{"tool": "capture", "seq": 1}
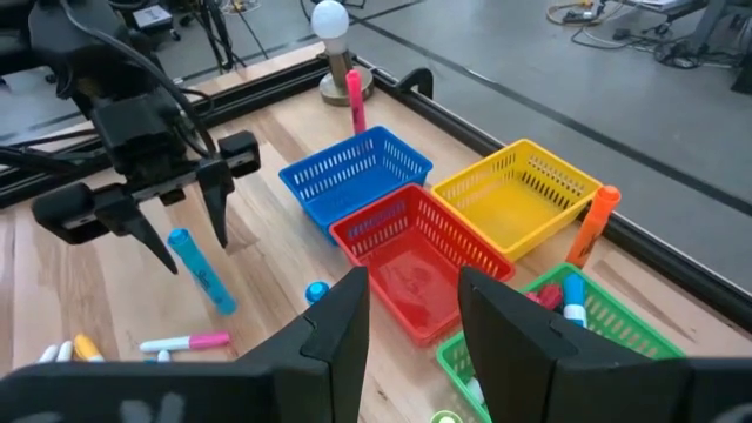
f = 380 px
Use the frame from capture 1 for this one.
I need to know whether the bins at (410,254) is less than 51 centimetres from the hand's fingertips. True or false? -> True.
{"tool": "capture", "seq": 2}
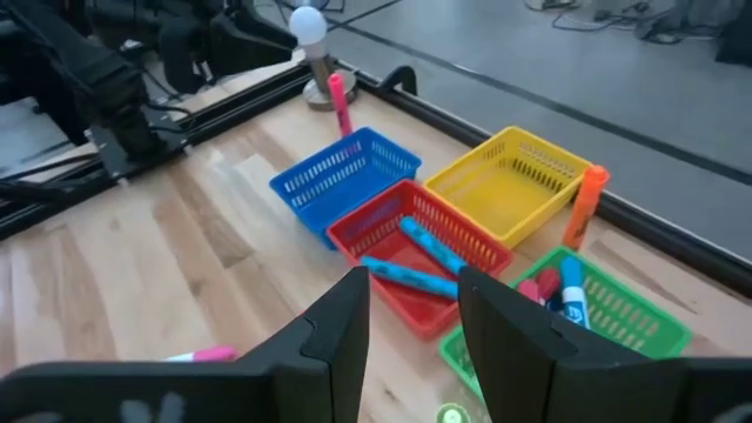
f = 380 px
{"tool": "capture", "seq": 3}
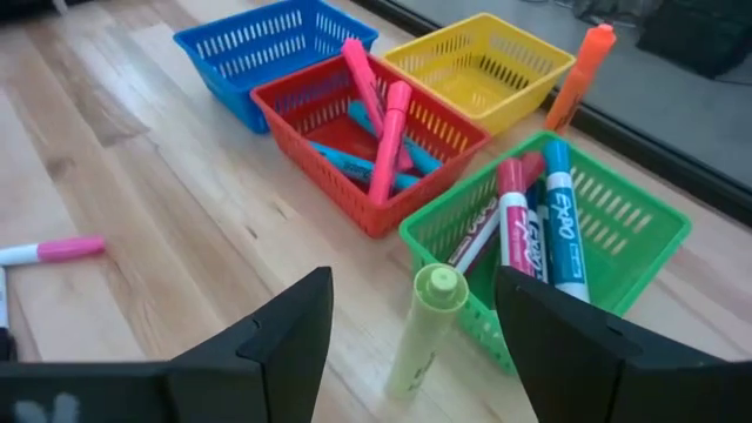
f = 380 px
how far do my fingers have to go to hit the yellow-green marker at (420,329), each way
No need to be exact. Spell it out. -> Right zero centimetres, down three centimetres, forward two centimetres.
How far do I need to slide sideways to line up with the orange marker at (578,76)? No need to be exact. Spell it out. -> Right thirteen centimetres.
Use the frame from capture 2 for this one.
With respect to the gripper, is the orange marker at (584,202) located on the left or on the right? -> Right.
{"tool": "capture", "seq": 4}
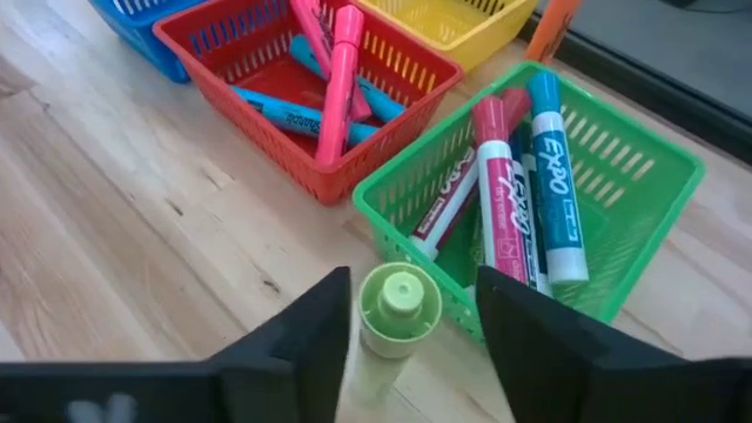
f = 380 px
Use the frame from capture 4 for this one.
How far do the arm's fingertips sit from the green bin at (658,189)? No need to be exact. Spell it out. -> Eighteen centimetres.
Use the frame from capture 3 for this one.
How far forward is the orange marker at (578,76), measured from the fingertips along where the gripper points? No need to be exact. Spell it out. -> Nineteen centimetres.
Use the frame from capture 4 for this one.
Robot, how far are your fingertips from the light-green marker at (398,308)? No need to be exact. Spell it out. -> Three centimetres.
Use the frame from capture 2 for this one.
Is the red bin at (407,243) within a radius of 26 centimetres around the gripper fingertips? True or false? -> False.
